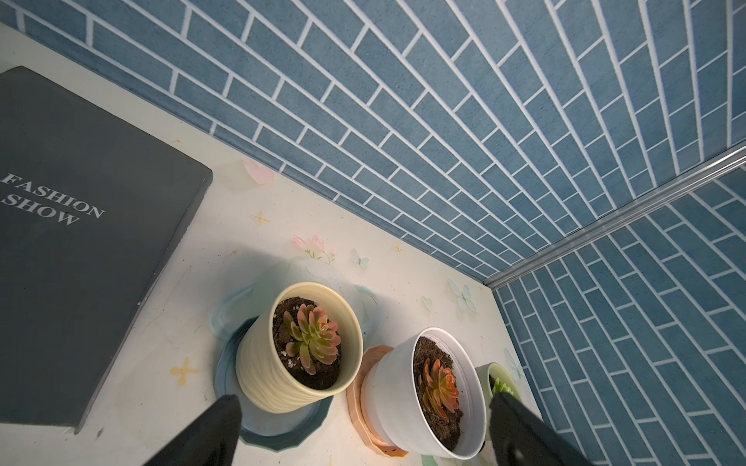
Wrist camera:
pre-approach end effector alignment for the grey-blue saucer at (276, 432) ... left 9.5 cm, down 20.0 cm
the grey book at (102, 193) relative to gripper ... left 25.9 cm, up 1.7 cm, forward 18.9 cm
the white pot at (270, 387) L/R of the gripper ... left
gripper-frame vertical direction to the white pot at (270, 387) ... down
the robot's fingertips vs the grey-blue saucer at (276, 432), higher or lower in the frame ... higher
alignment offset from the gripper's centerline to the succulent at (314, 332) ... left 5.0 cm, down 9.8 cm
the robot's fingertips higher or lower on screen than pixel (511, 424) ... higher
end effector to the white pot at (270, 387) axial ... 9.1 cm
